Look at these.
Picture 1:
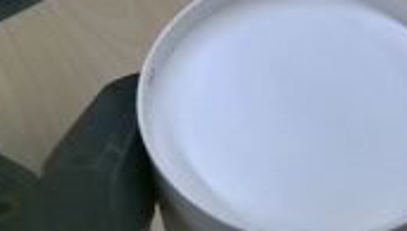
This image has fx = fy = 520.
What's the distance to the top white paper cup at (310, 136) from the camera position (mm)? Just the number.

78

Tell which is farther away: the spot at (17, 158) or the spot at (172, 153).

spot at (17, 158)

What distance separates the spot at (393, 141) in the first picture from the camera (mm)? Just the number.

75

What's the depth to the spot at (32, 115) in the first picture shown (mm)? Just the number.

392

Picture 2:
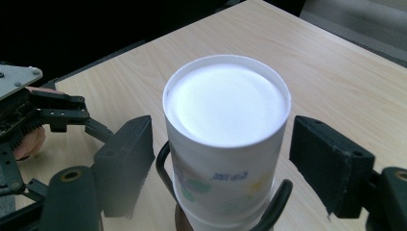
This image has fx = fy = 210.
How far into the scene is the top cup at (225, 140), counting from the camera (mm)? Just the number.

87

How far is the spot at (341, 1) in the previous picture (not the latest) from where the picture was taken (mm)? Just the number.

90

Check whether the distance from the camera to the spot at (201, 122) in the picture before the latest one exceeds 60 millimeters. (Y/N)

Y

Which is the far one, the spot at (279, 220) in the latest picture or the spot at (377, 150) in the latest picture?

spot at (377, 150) in the latest picture

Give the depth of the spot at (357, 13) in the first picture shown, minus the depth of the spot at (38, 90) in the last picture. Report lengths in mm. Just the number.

-145

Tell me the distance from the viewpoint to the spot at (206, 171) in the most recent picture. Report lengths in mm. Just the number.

92

